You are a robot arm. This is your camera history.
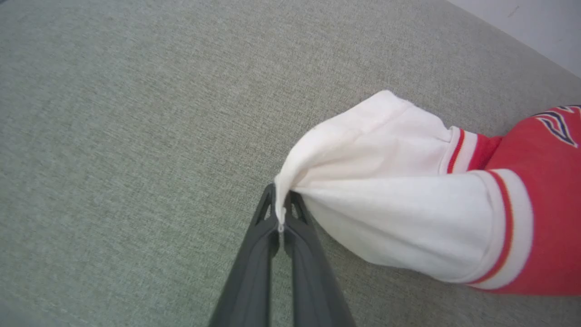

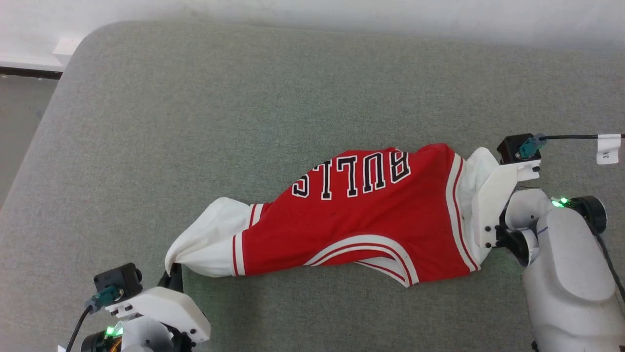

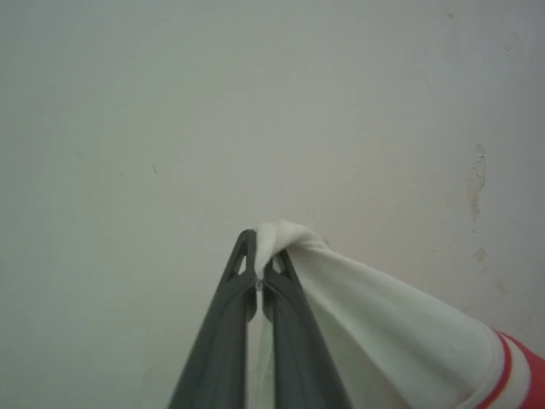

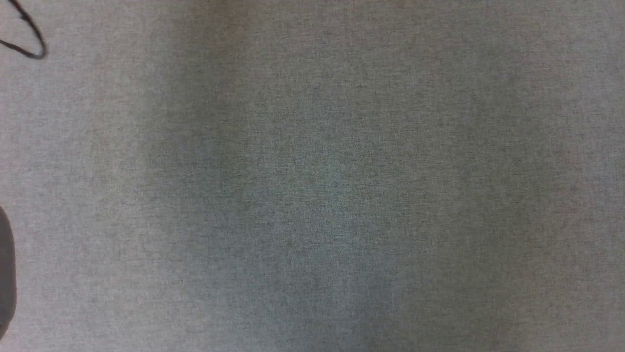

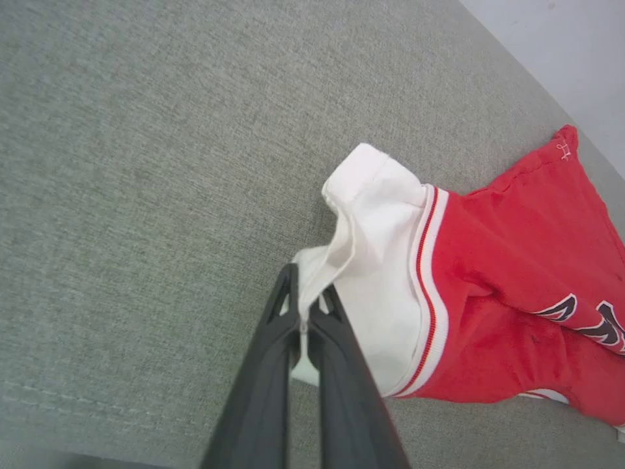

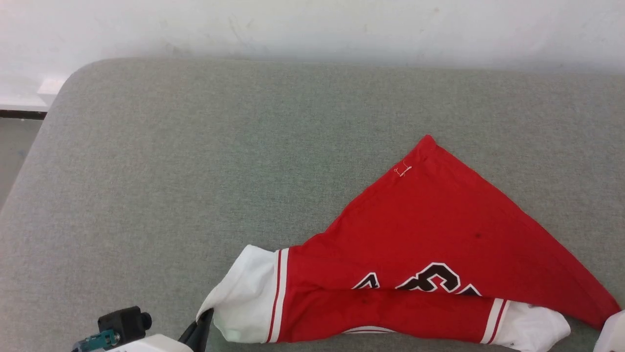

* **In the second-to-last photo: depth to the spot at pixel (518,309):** 19.6 cm.
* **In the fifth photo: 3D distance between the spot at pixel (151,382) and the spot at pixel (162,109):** 11.5 cm.
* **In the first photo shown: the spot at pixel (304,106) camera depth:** 15.2 cm.
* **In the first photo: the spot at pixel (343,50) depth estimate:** 18.2 cm.
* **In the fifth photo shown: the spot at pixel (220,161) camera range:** 14.7 cm.
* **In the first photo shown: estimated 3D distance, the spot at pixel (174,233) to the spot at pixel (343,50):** 17.7 cm.
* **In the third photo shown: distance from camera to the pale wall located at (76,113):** 24.9 cm.
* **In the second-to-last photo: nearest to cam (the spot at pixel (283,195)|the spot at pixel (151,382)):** The spot at pixel (151,382).
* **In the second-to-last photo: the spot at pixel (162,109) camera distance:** 13.9 cm.
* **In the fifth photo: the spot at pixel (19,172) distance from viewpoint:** 11.6 cm.
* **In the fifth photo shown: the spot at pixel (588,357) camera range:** 23.2 cm.
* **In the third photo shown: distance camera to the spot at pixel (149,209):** 26.5 cm.
